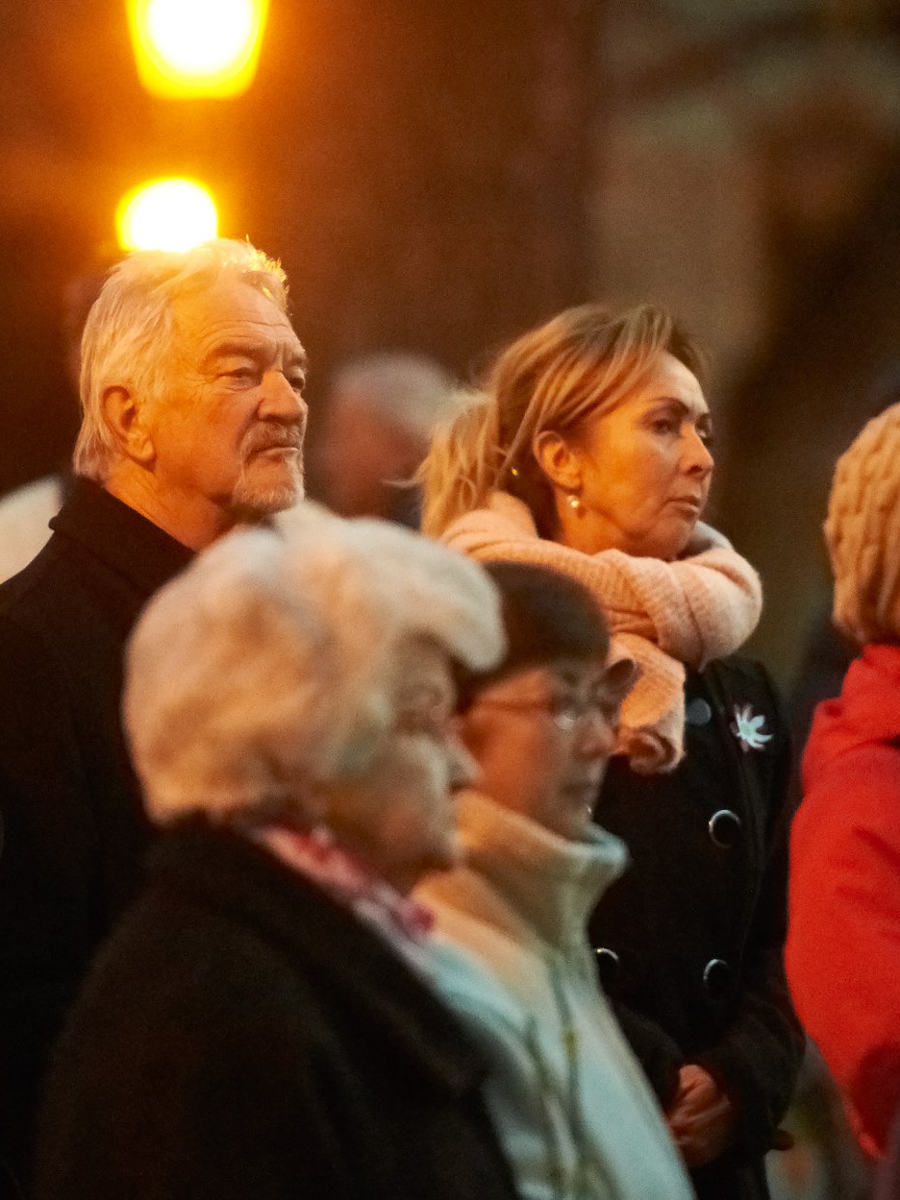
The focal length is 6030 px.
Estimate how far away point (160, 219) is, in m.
19.48
